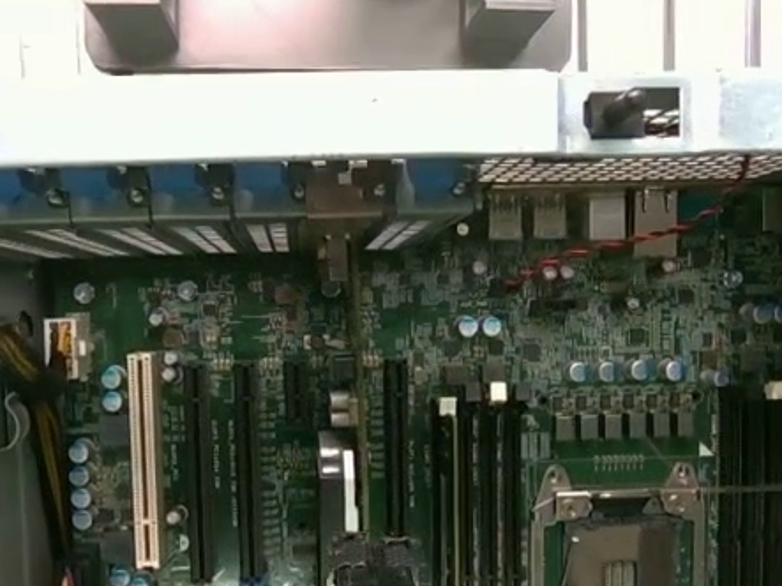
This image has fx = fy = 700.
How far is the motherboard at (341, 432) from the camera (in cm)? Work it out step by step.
True span: about 29.4 cm
Edge pixels: (69, 437), (772, 425)
Span in pixels = sqrt((772 - 69)^2 + (437 - 425)^2) = 703 px
Depth = focal length * true span / span in pixels = 700 * 29.4 / 703 = 29.3 cm
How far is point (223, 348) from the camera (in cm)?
28.5
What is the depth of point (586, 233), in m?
0.27
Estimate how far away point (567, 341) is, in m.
0.29
